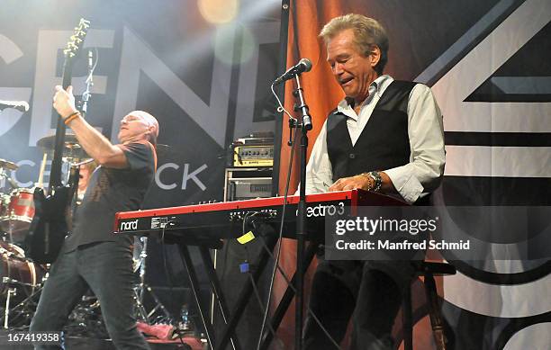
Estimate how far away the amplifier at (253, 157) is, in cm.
403.5
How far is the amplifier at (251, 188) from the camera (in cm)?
399.2
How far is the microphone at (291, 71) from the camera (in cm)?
233.4
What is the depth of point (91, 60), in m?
4.877
